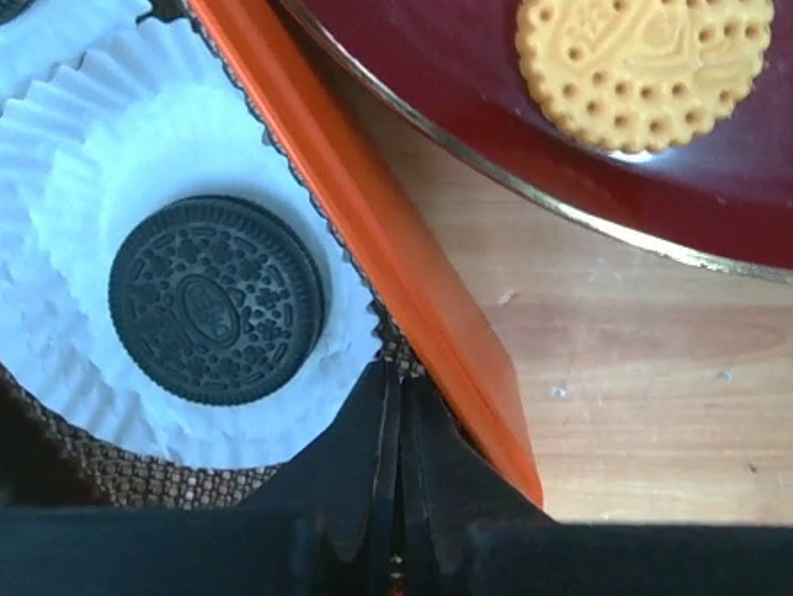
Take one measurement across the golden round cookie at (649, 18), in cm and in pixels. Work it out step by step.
Real span ≈ 4.7 cm
Opposite edges: (518, 18), (772, 18)
Span in the image = 772 − 518 = 254 px
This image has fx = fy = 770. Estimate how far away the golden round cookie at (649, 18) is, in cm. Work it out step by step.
Depth = focal length × real span / span in the image = 770 × 4.7 / 254 = 14.2 cm
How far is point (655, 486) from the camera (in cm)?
18.8
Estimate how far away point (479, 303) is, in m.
0.176
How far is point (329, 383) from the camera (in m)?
0.166
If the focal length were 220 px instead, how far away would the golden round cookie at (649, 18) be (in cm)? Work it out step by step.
Depth = focal length × real span / span in the image = 220 × 4.7 / 254 = 4.1 cm
